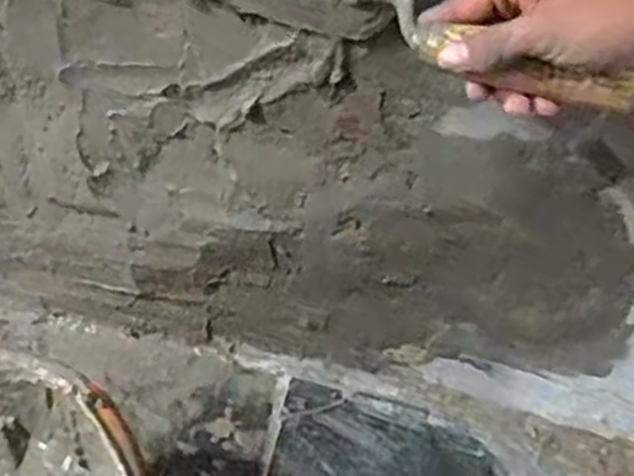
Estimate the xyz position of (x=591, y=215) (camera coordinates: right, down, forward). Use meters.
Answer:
(0.205, -0.020, 0.658)

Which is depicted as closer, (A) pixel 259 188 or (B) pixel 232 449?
(A) pixel 259 188

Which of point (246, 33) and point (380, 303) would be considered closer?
point (246, 33)

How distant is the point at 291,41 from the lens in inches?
23.58

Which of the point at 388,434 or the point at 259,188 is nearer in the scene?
the point at 259,188

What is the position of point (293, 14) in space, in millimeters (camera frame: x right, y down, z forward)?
(-17, -162, 579)

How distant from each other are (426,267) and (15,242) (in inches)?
16.66

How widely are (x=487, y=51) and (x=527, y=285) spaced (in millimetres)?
313

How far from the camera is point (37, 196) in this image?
78.6 cm

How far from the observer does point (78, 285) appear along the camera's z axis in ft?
2.841

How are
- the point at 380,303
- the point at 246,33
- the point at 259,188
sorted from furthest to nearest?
the point at 380,303, the point at 259,188, the point at 246,33

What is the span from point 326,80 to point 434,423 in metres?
0.392

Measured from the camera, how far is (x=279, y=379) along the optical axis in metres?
0.886

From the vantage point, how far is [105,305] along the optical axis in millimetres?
885

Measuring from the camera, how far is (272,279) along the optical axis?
0.798 metres

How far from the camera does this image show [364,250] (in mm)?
746

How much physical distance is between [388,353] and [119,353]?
28.5 centimetres

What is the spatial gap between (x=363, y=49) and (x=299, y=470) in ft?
1.382

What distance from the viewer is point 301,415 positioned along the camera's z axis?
850 millimetres

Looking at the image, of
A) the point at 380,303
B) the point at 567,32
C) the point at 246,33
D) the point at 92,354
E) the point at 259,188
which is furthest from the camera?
the point at 92,354

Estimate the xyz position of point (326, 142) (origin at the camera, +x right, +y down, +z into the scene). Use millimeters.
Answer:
(7, -78, 664)

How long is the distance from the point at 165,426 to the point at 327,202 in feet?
0.969

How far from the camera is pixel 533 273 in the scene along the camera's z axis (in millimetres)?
722
